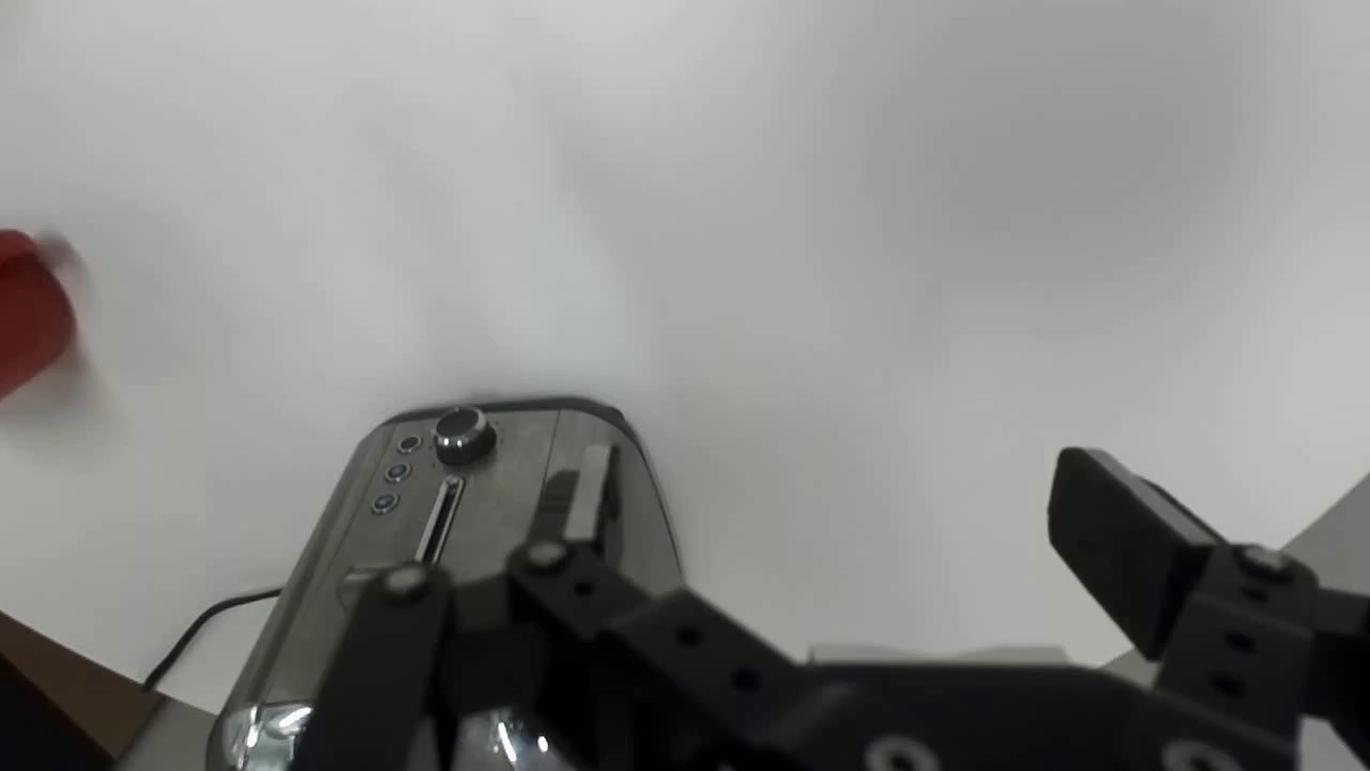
### Turn the image a quarter turn counterclockwise. Which of the red cup or the round knob would then be further right?
The round knob.

### If the photo were flipped vertically, which side would the round knob be on, right or left?
Left.

### Pushing the red cup rightward: does that bring it nearer the image centre?
Yes.

### Suppose the red cup is centered in the frame; which way should the camera turn to center the round knob instead, right or left?
Right.

### Suppose the wrist-camera picture is spun 180 degrees. Of the round knob or the red cup, which ends up closer to the image's top?
The round knob.

